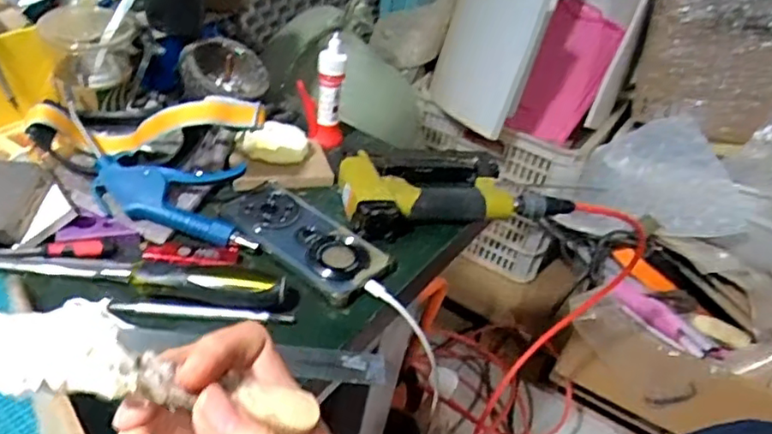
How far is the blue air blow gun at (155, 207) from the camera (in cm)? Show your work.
Opposite edges: (96, 161), (245, 170)
Real span across the line of sight: about 13.9 cm
Apparent span = sqrt((245 - 96)^2 + (170 - 161)^2) = 149 px
Focal length: about 620 px
Depth = focal length * real span / apparent span = 620 * 13.9 / 149 = 57.8 cm
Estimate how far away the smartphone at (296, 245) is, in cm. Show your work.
Opposite edges: (236, 196), (360, 294)
Real span across the line of sight: about 14.7 cm
Apparent span = sqrt((360 - 236)^2 + (294 - 196)^2) = 158 px
Depth = focal length * real span / apparent span = 620 * 14.7 / 158 = 57.7 cm
